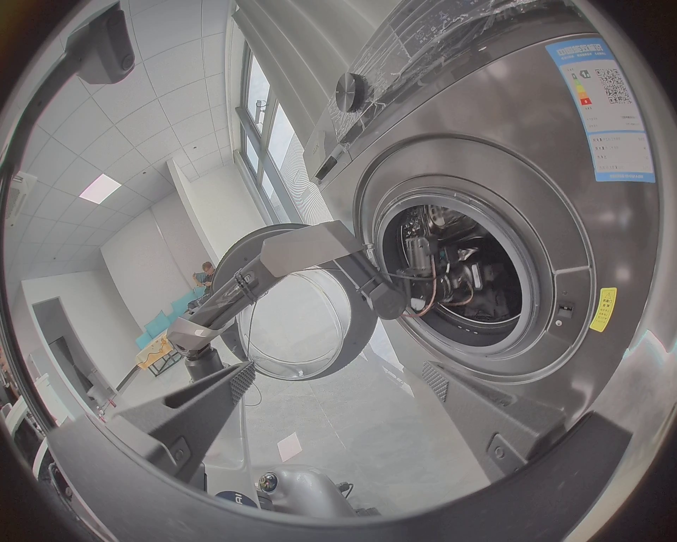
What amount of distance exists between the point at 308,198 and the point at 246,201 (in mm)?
2328

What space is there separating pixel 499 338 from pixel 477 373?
0.350 feet

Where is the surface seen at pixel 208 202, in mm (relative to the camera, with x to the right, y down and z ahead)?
(-2734, -1437, 3221)

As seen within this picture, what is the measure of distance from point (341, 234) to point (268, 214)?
3.86 meters

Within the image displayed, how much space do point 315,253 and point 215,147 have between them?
394.9 centimetres

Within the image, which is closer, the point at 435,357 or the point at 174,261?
the point at 435,357

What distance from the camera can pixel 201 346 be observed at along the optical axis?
0.31 metres

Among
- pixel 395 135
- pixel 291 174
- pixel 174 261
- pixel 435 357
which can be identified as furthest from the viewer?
pixel 174 261

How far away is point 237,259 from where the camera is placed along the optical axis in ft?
1.31

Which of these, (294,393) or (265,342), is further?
(294,393)

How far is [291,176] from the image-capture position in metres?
2.16

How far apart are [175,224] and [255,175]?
6.236ft

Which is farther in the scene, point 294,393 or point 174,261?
point 174,261

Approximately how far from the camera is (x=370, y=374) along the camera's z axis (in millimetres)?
717

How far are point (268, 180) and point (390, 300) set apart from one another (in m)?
3.40

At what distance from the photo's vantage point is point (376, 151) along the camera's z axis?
0.24m

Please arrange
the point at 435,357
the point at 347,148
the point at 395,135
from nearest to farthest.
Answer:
the point at 395,135 < the point at 347,148 < the point at 435,357

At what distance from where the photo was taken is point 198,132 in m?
1.97

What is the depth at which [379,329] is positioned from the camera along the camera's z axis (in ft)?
3.16

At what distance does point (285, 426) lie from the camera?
0.62 meters

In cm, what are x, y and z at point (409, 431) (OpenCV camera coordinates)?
(21.8, 49.8, 42.8)

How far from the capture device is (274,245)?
0.27 meters

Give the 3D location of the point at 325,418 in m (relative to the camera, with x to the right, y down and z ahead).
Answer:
(-0.052, 0.582, 0.599)
